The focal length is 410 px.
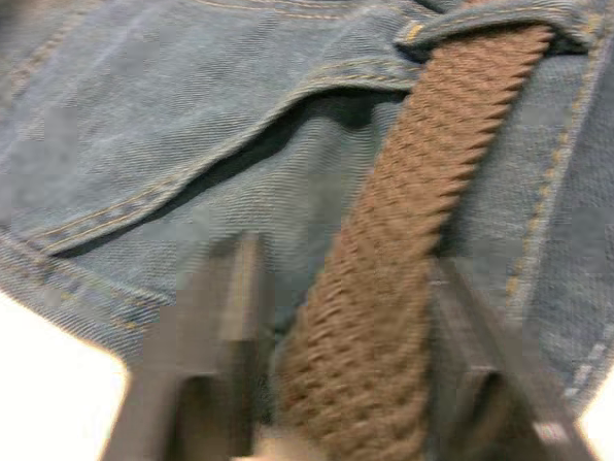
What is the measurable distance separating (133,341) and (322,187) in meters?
0.061

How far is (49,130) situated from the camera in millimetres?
163

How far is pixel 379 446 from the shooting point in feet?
0.208

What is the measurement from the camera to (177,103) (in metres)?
0.144

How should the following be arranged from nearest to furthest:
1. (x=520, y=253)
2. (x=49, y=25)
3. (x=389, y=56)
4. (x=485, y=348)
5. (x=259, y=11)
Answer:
1. (x=485, y=348)
2. (x=520, y=253)
3. (x=389, y=56)
4. (x=259, y=11)
5. (x=49, y=25)

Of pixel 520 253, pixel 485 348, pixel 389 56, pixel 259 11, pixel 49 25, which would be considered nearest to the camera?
pixel 485 348

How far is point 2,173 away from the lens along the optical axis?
155 millimetres

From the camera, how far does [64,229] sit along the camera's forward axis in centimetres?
12.7

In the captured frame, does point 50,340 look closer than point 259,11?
Yes

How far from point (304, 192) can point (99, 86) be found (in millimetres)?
117

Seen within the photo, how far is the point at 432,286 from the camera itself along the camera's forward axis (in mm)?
72

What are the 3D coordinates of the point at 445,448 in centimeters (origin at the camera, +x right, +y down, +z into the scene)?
(2.2, 3.4, 6.4)

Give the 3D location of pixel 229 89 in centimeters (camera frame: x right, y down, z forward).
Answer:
(-2.7, -4.9, 14.0)

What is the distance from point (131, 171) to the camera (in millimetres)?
130

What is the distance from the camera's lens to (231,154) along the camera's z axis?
4.70 inches

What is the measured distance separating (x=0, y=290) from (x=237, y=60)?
10.9 cm

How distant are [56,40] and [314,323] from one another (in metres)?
0.213

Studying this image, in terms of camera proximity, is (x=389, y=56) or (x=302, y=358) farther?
(x=389, y=56)

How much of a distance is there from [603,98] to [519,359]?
77 mm

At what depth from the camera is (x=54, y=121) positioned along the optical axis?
0.544 ft

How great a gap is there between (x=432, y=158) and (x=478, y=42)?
0.044m

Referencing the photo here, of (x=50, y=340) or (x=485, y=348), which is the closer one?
(x=485, y=348)

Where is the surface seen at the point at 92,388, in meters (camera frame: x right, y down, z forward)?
(-0.060, 0.044, 0.113)
